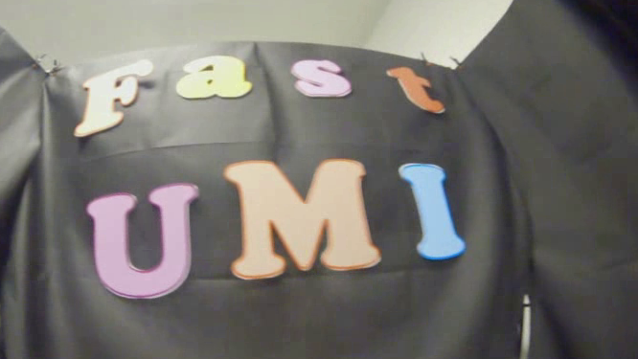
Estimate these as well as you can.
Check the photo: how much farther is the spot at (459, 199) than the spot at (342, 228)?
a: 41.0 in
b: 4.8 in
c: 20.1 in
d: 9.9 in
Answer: b
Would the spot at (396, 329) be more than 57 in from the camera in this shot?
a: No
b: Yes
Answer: a
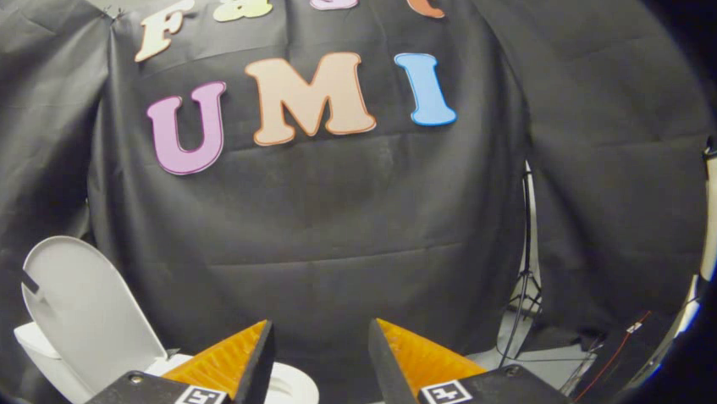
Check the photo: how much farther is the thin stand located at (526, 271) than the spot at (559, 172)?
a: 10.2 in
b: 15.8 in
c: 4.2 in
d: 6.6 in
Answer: d
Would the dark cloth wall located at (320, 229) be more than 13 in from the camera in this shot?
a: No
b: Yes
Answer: b
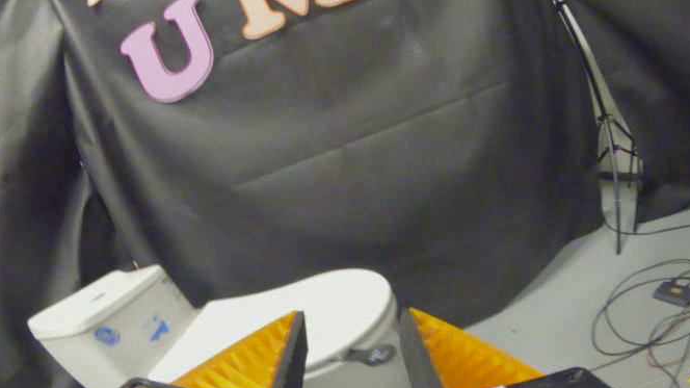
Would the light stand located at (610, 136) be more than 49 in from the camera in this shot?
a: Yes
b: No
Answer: b
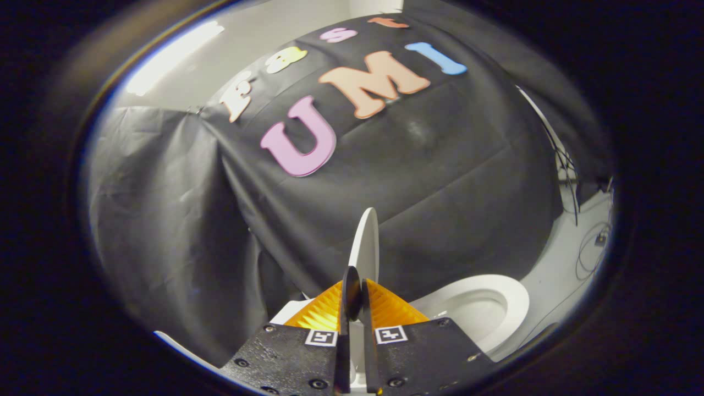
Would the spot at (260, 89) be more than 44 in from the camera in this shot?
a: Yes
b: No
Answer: b
